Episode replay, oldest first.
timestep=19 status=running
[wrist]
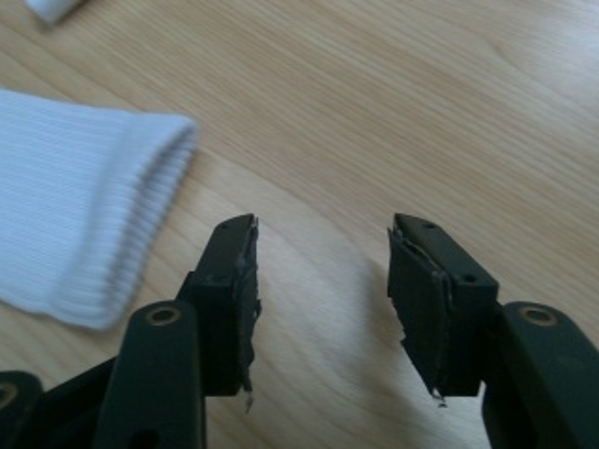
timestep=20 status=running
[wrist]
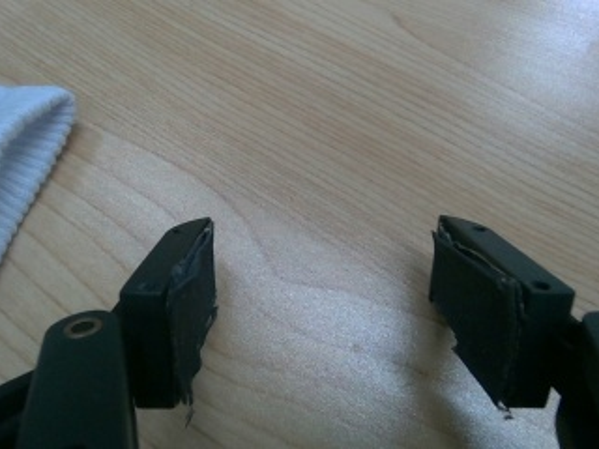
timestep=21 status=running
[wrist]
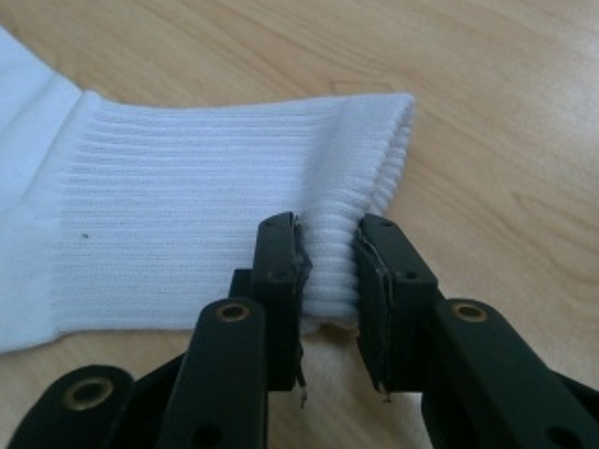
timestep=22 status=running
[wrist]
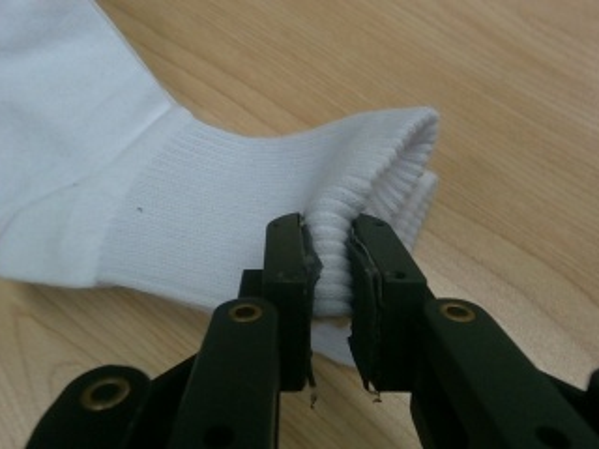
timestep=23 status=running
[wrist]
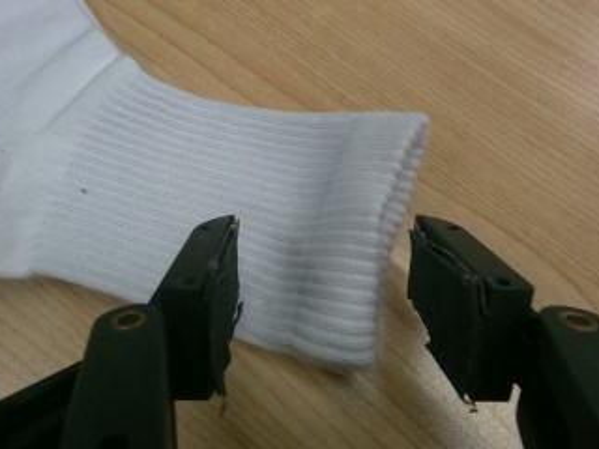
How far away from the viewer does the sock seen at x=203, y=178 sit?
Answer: 12.8 cm.
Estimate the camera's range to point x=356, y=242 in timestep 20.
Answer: 11.6 cm.
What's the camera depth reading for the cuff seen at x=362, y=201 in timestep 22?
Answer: 10.1 cm.
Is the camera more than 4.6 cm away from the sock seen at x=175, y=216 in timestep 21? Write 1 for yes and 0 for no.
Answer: 1
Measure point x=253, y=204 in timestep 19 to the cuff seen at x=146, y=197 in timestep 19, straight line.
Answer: 3.3 cm.
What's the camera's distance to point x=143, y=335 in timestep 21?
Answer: 9.9 cm.
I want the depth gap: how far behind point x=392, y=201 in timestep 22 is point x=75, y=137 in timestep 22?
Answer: 4.9 cm.
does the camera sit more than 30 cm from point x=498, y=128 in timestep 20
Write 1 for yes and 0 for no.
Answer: 0
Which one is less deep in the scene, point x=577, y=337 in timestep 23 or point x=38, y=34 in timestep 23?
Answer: Point x=577, y=337 in timestep 23.
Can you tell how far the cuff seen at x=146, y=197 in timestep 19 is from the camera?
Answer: 12.4 cm.
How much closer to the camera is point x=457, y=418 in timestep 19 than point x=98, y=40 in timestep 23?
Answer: 3.7 cm.
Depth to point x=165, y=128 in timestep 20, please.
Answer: 13.3 cm.
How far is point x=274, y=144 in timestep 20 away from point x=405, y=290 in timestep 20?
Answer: 6.0 cm.
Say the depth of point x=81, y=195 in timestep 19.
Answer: 12.8 cm.
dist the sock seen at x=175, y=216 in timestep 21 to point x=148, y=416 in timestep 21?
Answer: 5.3 cm.
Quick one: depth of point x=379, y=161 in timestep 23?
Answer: 10.9 cm.
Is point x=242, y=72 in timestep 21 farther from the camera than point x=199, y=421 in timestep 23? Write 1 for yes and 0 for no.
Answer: 1
